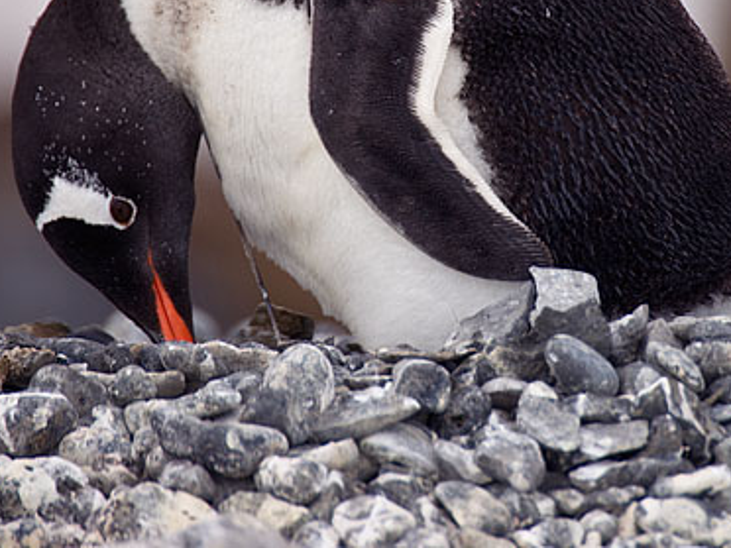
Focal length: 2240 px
Question: I'd like the distance from the camera to the small rock at (217, 442).
(1) 172 centimetres
(2) 98 centimetres
Answer: 2

Question: How long does the small rock at (217, 442) measure from end to end?
(1) 11 centimetres
(2) 6 centimetres
Answer: 2

